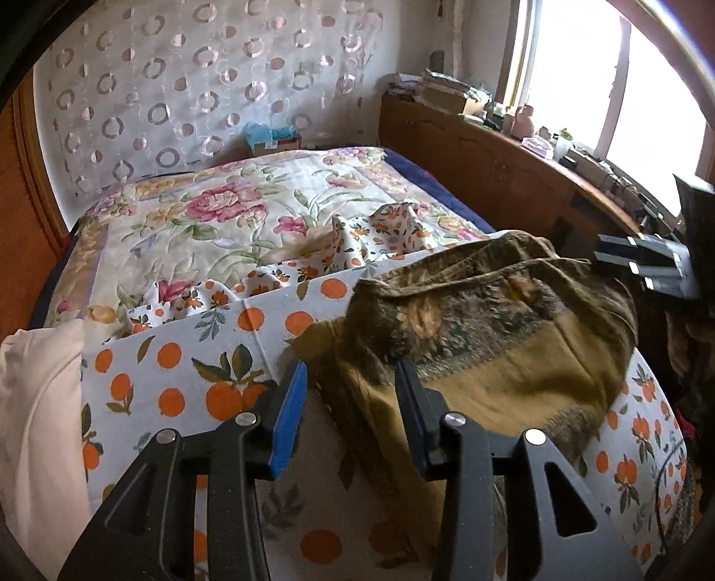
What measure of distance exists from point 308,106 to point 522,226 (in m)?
1.477

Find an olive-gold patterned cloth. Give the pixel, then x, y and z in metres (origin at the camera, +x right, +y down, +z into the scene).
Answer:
[487,340], at (0.089, 0.025, 0.164)

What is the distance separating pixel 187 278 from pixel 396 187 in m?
0.747

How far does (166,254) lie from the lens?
23.28 inches

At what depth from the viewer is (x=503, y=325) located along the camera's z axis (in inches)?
6.67

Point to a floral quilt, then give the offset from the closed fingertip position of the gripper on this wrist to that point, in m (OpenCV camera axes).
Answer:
(214, 219), offset (-0.391, -0.274, 0.575)

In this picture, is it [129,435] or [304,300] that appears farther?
[304,300]

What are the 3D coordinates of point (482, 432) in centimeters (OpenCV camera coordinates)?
(3.9, 3.8, 6.8)

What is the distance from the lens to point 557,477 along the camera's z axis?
0.049 meters

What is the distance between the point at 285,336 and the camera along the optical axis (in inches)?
7.13

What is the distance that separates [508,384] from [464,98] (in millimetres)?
1628

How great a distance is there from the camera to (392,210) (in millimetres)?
750

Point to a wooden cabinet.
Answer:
(491,166)

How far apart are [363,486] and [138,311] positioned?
542mm

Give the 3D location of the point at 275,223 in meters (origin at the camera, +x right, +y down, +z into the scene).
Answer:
(-0.202, -0.213, 0.708)

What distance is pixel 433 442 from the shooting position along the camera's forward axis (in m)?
0.070

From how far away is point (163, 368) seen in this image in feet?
0.499

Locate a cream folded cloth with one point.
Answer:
[36,414]

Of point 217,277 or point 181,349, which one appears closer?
point 181,349

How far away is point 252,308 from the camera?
0.193 metres

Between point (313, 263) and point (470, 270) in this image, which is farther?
point (313, 263)
